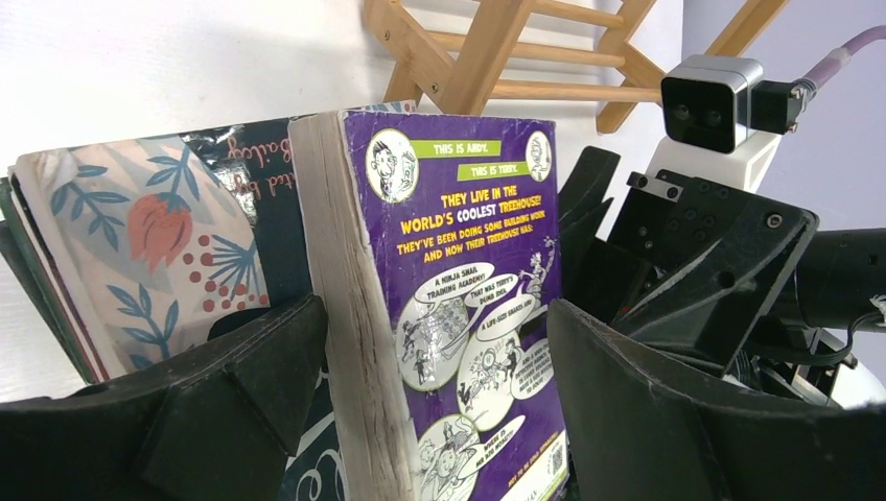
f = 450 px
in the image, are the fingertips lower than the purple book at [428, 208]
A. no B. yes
B.

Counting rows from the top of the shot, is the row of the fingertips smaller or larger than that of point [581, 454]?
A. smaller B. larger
A.

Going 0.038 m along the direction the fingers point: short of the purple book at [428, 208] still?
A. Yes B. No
B.

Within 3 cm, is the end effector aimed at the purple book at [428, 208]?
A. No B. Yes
B.

